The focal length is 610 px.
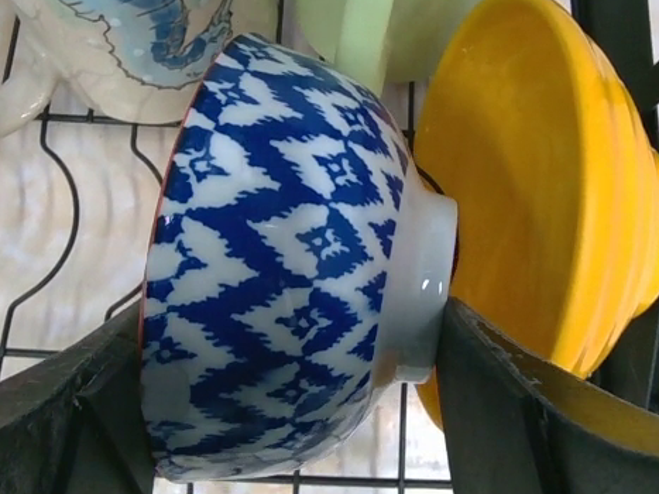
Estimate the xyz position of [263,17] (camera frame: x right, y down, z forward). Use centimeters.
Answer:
(-2.4, -8.3, 21.7)

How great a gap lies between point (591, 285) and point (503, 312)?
0.114 feet

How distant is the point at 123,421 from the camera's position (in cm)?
10.5

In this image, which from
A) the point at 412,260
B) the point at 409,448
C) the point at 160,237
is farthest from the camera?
the point at 409,448

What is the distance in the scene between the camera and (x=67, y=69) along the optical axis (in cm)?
20.1

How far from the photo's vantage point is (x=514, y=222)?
154 mm

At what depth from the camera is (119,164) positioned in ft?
0.829

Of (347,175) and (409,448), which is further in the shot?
(409,448)

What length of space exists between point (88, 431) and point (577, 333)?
0.092 meters

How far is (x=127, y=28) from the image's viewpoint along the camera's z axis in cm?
17.4

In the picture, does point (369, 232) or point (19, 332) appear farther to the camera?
point (19, 332)

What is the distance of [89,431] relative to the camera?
90 millimetres

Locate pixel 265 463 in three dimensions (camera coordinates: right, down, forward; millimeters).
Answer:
(-13, 45, 127)

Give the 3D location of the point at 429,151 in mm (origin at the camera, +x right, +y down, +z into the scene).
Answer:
(33, -32, 202)

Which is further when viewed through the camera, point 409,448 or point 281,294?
point 409,448

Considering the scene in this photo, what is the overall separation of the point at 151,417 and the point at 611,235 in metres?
0.096

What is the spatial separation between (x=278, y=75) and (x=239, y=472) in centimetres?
8.3

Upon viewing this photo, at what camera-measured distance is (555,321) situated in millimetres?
127

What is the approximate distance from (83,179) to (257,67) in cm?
15.1

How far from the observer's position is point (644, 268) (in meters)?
0.141

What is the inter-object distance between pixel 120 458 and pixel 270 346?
0.031 meters

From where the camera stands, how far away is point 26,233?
9.64 inches

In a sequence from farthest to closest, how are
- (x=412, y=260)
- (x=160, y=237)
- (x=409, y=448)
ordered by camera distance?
(x=409, y=448)
(x=412, y=260)
(x=160, y=237)
